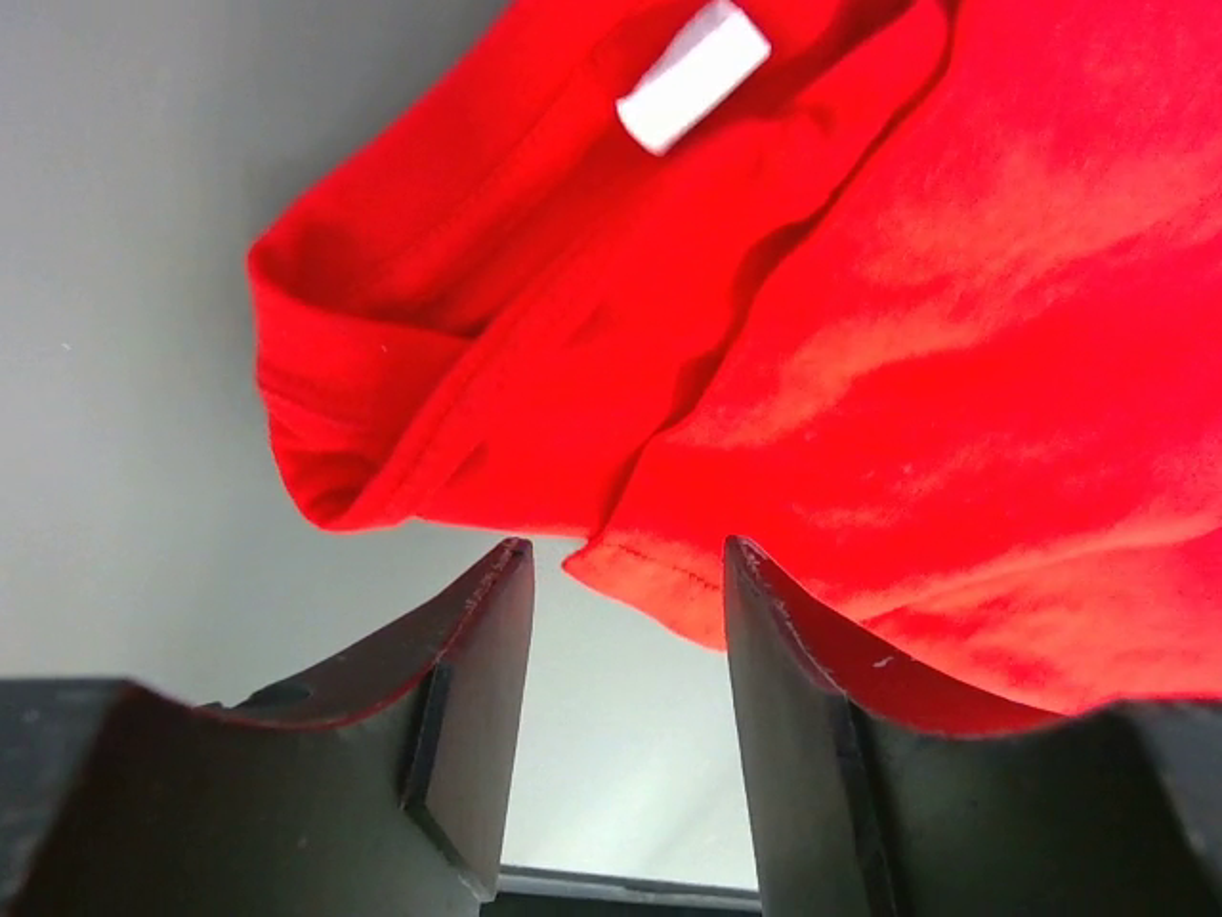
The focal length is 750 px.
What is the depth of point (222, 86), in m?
0.13
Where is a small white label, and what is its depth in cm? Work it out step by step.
Location: (718, 48)
Endpoints: (665, 51), (717, 103)
Span in the image = √((717 − 665)² + (103 − 51)²) = 74 px
Actual span ≈ 1.2 cm
Depth = focal length × actual span ÷ span in the image = 750 × 1.2 ÷ 74 = 12.2 cm
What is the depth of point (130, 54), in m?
0.12
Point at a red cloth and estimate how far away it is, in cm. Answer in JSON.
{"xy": [888, 333], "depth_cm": 15.9}
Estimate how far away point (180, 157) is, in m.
0.13
